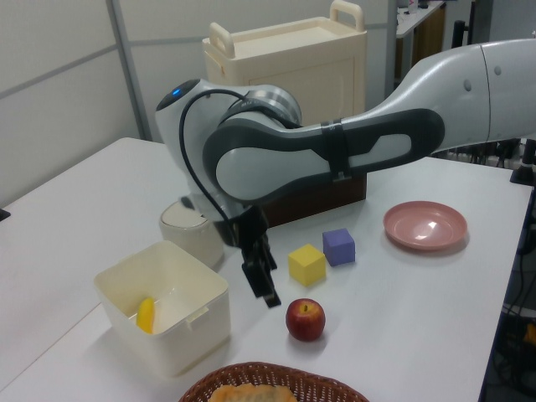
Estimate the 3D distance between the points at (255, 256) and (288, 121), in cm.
22.2
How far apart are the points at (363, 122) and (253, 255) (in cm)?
28.3
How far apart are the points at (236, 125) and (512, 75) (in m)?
0.291
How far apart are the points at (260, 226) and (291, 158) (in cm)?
20.5
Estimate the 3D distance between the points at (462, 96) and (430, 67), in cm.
5.0
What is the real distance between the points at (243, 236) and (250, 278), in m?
0.059
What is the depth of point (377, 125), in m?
0.525
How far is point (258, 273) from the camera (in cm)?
71.1
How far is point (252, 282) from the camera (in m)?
0.717
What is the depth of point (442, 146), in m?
0.557
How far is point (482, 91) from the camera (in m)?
0.531
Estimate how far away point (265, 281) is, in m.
0.717
